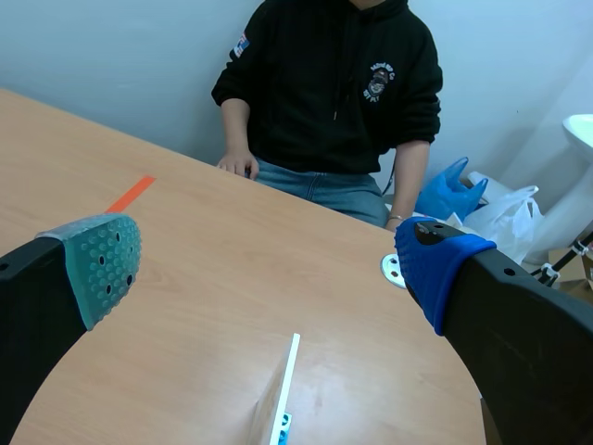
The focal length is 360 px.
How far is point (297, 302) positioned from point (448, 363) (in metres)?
0.23

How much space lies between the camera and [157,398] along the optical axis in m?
0.38

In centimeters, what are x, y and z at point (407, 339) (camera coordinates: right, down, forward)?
(14.9, 17.0, 51.4)

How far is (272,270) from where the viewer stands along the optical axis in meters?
0.55

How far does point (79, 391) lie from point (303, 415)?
0.24 metres

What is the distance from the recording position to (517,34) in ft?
5.09

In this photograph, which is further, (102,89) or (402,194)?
(102,89)

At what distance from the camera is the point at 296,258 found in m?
0.58

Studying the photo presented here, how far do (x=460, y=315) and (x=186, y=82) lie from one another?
44.14 inches

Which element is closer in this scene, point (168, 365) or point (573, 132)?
point (168, 365)

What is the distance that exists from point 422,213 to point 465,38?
80.2 centimetres

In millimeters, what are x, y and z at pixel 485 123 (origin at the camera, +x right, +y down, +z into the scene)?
(968, -509, 1894)

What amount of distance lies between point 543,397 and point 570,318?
0.02m

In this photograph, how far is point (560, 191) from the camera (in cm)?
203.0

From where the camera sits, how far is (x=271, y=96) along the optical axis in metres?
0.94

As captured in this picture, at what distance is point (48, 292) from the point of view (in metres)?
0.08

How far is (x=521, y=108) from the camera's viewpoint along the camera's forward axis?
188.6 cm

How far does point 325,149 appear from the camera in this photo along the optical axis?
0.95 metres

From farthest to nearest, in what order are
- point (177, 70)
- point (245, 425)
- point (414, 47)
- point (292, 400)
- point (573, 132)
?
point (573, 132), point (177, 70), point (414, 47), point (292, 400), point (245, 425)

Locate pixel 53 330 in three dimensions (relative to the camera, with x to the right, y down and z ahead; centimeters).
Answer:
(-5.9, 2.6, 8.6)

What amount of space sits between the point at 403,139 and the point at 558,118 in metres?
1.55

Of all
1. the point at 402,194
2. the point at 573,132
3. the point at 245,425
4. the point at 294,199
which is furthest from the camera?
the point at 573,132

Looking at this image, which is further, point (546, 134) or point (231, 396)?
point (546, 134)
